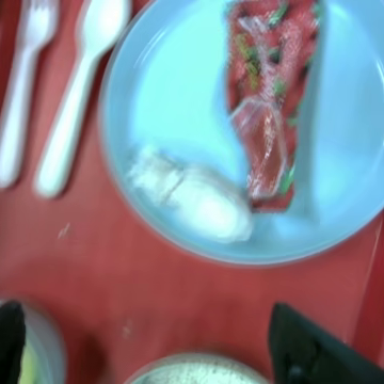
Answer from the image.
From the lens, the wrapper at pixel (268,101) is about 22.5 centimetres away.
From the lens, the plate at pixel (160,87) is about 23.6 centimetres away.
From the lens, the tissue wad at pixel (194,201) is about 23.4 centimetres away.
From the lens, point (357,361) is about 6.7 centimetres away.
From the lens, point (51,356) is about 22.0 centimetres away.
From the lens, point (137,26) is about 22.3 centimetres away.
